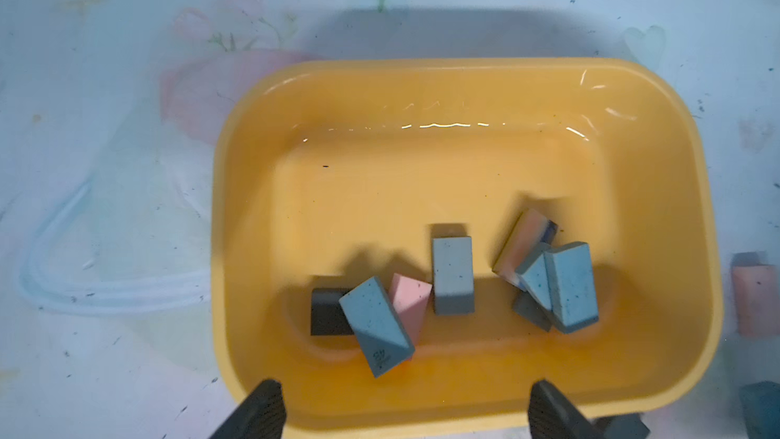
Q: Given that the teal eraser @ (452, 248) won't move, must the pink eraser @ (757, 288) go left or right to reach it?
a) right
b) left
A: b) left
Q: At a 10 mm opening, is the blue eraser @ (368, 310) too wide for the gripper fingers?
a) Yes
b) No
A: a) Yes
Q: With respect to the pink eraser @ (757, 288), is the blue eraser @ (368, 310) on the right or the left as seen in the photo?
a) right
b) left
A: b) left
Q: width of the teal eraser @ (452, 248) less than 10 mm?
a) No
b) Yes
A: a) No
